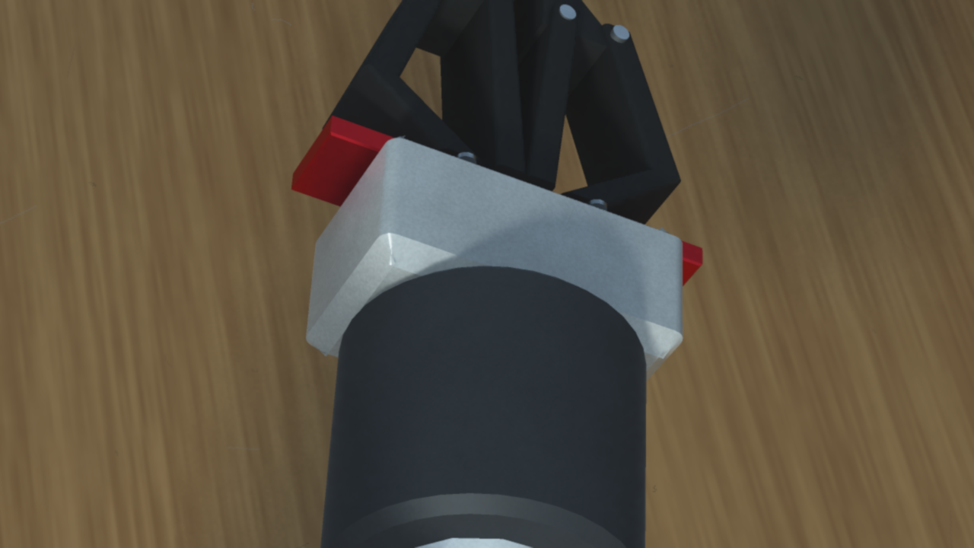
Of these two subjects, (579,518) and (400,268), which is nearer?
(579,518)

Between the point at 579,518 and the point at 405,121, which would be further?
the point at 405,121

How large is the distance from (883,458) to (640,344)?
370 millimetres

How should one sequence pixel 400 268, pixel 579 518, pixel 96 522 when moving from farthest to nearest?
1. pixel 96 522
2. pixel 400 268
3. pixel 579 518

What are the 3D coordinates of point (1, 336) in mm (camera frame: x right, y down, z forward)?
(-175, 22, 1019)

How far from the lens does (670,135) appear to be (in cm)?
107.5

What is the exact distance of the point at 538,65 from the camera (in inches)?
27.23

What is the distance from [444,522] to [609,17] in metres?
0.56

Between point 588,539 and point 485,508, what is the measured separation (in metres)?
0.02

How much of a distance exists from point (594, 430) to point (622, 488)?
0.044 ft

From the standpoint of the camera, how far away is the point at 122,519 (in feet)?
3.19

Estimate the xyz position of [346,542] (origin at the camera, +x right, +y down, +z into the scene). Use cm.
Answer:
(-2.9, 5.6, 58.9)

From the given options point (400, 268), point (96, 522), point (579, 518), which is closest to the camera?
point (579, 518)

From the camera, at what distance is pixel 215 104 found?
108.6cm

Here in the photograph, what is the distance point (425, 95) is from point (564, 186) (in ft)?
0.23

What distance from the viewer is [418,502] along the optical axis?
0.58 meters

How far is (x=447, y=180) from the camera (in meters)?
0.64

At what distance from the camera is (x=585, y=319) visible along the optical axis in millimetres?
614

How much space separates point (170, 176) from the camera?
1.06 m

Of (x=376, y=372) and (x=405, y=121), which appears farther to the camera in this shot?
(x=405, y=121)

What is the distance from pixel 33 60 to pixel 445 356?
0.54 m

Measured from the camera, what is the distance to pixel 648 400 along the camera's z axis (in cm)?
100.0

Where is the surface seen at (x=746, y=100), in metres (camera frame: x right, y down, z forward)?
(0.099, -0.067, 1.085)
